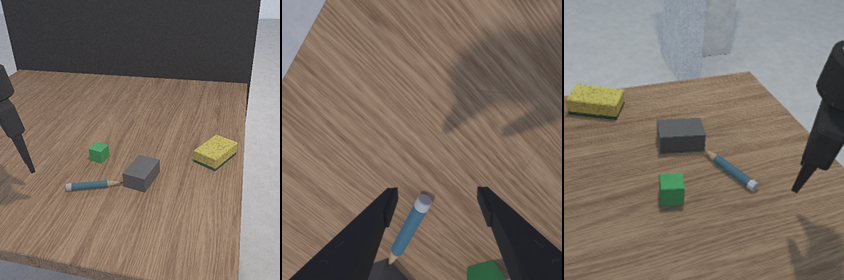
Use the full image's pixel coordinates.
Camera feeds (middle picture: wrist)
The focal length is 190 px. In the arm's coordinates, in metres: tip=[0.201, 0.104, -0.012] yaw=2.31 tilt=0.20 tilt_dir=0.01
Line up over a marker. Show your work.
Marker: at (409, 226)
Where the gripper would land: (447, 144)
Error right in the picture ~ -0.037 m
Error up in the picture ~ -0.089 m
Picture right, in the arm's axes = (cos(yaw), sin(yaw)) = (cos(2.31), sin(2.31)) = (-0.674, 0.739)
Picture up, in the arm's axes = (-sin(yaw), cos(yaw)) = (-0.739, -0.674)
Move = error right * picture right + error up * picture up = -0.037 * (-0.674, 0.739) + (-0.089) * (-0.739, -0.674) = (0.091, 0.033) m
Target = tip + move = (0.201, 0.104) + (0.091, 0.033) = (0.292, 0.137) m
Length of the move = sqrt(0.091**2 + 0.033**2) = 0.097 m
Lined up already (within 0.02 m)? 0.097 >= 0.02, so no
